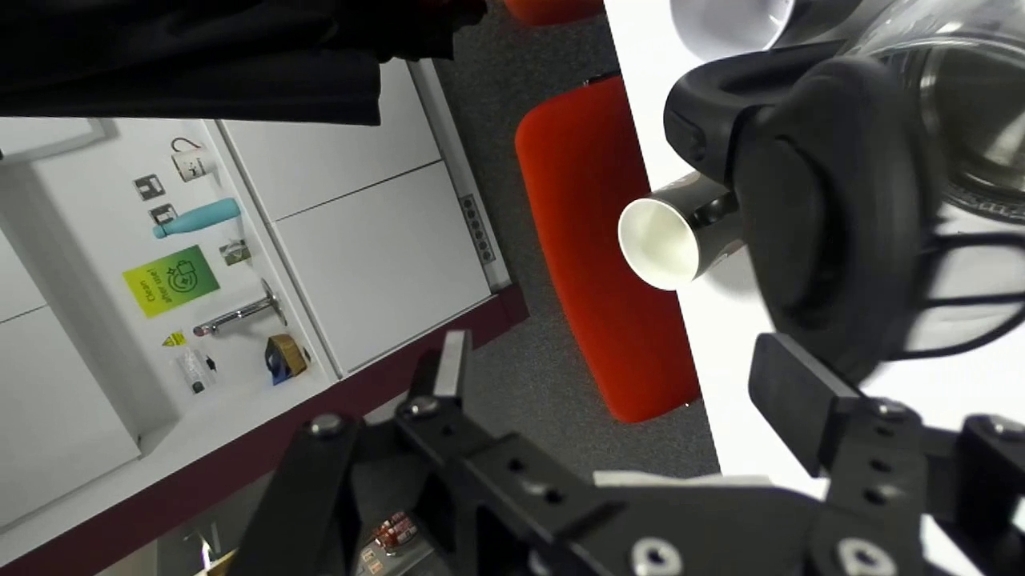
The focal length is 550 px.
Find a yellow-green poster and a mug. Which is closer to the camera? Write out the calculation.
Yellow-green poster: pixel (169, 281), depth ≈ 212.5 cm
Mug: pixel (194, 161), depth ≈ 192.2 cm
Compare the depths: 192.2 < 212.5
Answer: mug
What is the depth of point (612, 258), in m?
0.733
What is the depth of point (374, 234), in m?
2.023
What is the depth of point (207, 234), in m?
2.161
